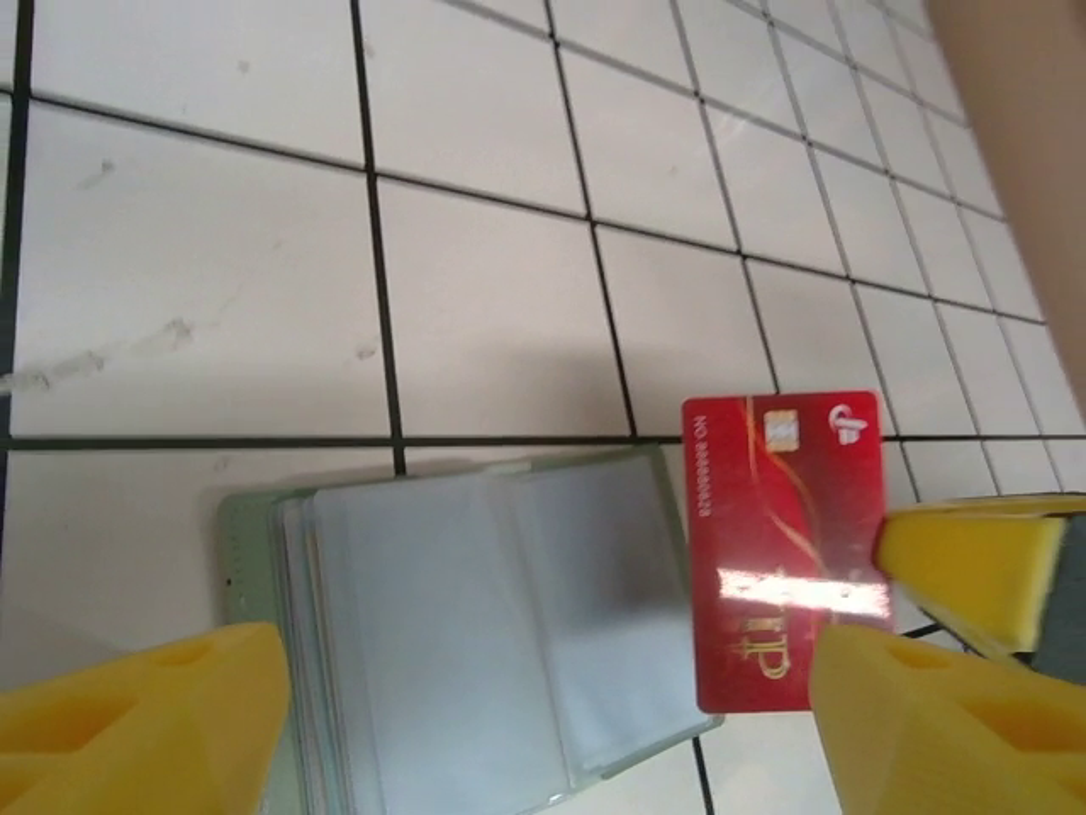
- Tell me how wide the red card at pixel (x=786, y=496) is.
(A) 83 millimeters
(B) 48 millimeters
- (B) 48 millimeters
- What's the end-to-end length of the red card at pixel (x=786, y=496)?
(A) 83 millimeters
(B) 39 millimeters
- (A) 83 millimeters
